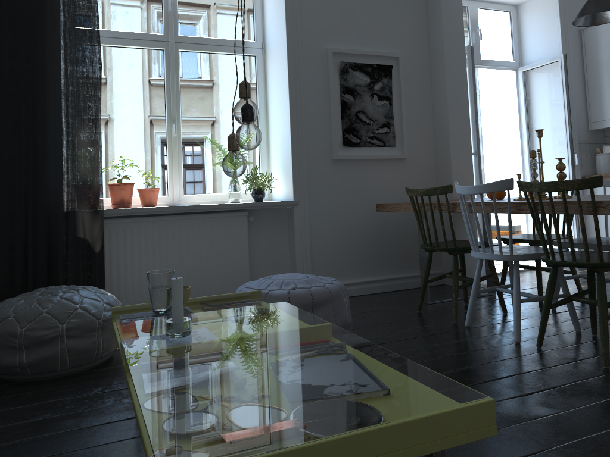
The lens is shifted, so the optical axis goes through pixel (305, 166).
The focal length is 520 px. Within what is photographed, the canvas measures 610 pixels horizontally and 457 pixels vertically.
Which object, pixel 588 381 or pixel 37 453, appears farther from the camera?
pixel 588 381

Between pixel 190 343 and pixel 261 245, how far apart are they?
4928mm

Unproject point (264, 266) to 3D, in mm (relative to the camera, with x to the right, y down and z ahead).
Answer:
(-308, 758, 3959)

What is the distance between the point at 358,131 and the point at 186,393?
6.54m

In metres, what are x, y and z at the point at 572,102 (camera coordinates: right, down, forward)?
(2.64, -0.63, 5.18)

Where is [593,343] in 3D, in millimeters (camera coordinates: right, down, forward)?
(1437, 882, 2612)

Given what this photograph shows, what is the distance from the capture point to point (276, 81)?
4233 millimetres

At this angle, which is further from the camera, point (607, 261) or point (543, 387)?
point (607, 261)

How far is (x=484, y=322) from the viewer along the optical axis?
10.2 feet

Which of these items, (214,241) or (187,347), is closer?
(214,241)

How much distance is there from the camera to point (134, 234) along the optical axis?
139 inches

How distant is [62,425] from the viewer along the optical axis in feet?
6.26

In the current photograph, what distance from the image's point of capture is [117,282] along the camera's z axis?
3467 millimetres

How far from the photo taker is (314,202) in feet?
13.3

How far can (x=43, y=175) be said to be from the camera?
3210 millimetres

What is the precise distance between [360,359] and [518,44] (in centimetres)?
490

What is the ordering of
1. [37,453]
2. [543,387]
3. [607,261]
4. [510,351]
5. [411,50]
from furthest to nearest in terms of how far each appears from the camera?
[411,50]
[510,351]
[607,261]
[543,387]
[37,453]

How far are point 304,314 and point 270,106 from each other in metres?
3.78

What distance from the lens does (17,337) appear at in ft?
7.73

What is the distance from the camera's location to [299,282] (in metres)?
2.57

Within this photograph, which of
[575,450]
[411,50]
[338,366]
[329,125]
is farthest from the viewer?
[338,366]

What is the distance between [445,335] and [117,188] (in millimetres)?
2345

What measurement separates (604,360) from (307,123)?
98.4 inches
